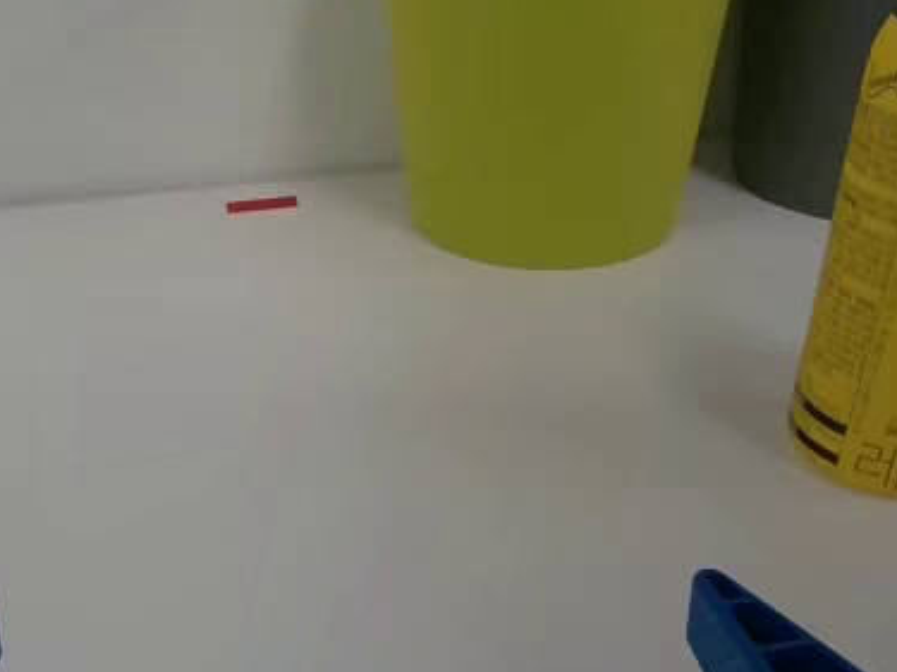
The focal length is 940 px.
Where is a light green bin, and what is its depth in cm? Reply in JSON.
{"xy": [556, 13], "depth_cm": 43.1}
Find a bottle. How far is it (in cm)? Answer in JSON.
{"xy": [862, 386], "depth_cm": 32.3}
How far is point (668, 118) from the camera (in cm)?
47.5
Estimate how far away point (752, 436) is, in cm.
37.3
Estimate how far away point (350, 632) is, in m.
0.30
